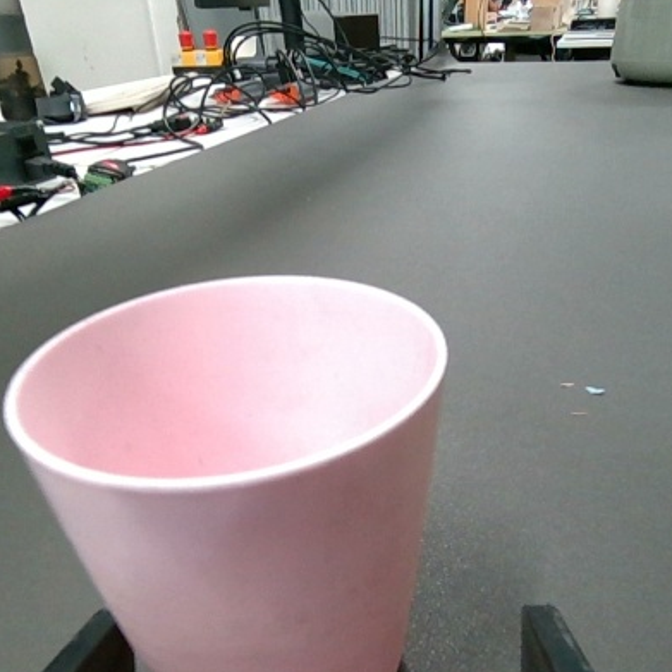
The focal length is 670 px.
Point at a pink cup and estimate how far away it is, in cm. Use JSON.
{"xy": [224, 437], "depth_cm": 15.6}
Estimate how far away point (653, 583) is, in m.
0.174
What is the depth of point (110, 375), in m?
0.137
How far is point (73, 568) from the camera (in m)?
0.188
